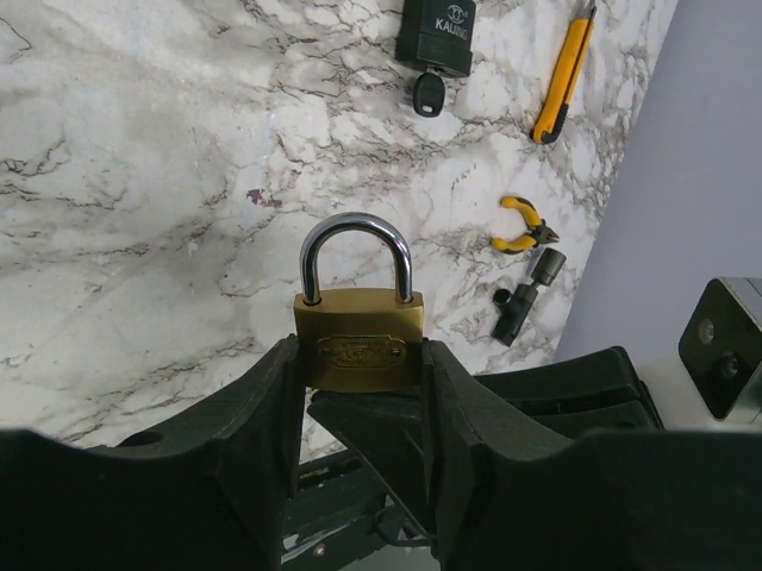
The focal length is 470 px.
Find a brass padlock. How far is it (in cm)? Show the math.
Location: (361, 333)
Edges: (294, 302), (422, 302)
Size in the image = 422 - 294 = 128 px
Real size ~ 3.6 cm
Depth = focal length * real size / size in the image = 470 * 3.6 / 128 = 13.2 cm
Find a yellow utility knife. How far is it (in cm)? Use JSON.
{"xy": [549, 125], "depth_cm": 46.3}
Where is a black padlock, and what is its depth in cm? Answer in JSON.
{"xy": [437, 26], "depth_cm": 29.9}
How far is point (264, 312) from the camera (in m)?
0.307
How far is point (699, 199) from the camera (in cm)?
64.3
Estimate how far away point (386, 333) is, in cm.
13.3
